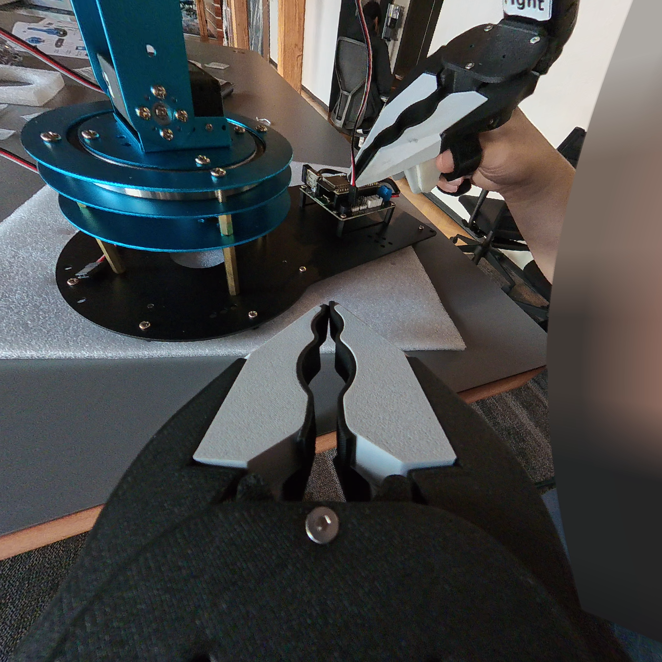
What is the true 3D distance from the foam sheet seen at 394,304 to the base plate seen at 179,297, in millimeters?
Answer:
about 141 millimeters
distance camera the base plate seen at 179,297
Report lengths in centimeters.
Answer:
about 16.6 centimeters
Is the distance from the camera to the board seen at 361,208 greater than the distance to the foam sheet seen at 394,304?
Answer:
yes
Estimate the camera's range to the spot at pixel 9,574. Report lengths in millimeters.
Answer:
about 794 millimeters
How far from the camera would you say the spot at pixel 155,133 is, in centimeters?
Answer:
about 11.7 centimeters
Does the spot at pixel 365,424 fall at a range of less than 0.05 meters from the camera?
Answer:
no
